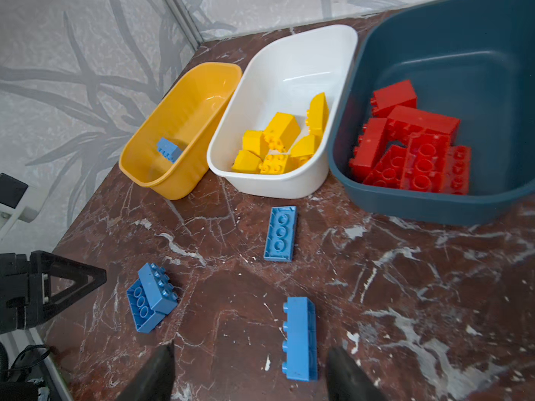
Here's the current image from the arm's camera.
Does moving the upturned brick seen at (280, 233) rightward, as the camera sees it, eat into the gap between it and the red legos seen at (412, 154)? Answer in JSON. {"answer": "yes"}
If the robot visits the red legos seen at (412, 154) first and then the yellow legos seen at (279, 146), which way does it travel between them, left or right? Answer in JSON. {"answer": "left"}
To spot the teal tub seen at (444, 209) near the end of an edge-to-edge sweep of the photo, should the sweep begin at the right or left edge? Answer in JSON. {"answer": "left"}
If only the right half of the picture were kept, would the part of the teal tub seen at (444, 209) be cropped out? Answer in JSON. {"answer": "no"}
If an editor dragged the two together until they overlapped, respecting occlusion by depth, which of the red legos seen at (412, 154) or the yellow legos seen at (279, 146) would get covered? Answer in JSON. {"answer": "the yellow legos"}
